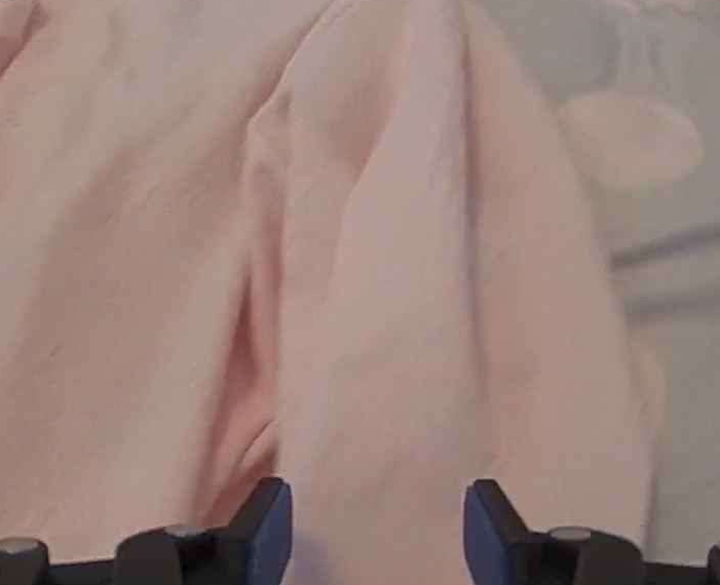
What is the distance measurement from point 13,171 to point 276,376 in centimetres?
19.3

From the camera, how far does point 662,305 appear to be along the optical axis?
0.875ft

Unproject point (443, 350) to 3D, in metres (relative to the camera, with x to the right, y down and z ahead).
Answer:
(0.022, 0.015, 0.204)

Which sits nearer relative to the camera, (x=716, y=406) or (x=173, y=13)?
(x=716, y=406)

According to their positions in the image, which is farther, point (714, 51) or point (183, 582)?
point (714, 51)

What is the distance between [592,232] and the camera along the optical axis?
26.3 centimetres

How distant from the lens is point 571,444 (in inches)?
7.31

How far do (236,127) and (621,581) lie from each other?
0.27 m

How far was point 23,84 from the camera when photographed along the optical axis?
394mm

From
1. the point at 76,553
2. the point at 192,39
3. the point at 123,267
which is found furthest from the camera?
the point at 192,39

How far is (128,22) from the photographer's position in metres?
0.43

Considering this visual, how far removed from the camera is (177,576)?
3.22 inches

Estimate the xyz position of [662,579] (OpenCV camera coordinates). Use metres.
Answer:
(0.037, 0.035, 0.084)

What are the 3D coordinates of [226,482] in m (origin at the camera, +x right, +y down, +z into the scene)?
(-0.040, 0.056, 0.223)

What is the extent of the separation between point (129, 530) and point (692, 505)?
17.3 cm

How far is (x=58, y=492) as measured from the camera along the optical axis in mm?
225

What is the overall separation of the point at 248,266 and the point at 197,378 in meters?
0.05

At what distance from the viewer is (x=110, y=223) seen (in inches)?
11.42

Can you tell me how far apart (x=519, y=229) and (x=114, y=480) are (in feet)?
0.52

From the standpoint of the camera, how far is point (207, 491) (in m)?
0.22

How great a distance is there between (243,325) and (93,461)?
67mm

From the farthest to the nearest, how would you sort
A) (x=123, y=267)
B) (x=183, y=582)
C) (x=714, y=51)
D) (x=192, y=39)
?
1. (x=192, y=39)
2. (x=714, y=51)
3. (x=123, y=267)
4. (x=183, y=582)

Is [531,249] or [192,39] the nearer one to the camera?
[531,249]
